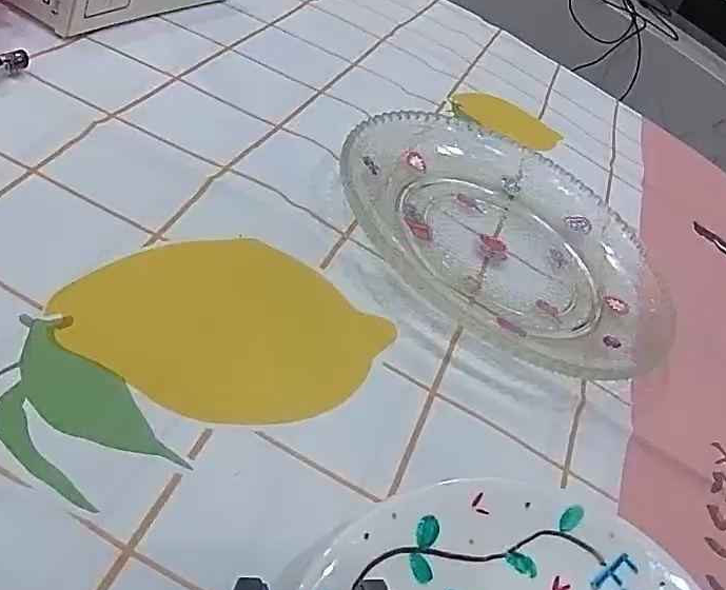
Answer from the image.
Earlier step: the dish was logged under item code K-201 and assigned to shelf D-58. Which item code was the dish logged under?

The dish was logged under item code K-201.

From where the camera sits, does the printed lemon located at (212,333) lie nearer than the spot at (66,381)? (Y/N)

N

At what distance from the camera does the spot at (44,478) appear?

16.1 cm

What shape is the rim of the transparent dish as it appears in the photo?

It appears as an oval.

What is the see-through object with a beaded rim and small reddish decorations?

It is a clear plate or shallow dish.

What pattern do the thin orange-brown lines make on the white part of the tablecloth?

They make a grid of checks.

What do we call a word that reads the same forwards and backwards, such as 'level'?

It is called a palindrome.

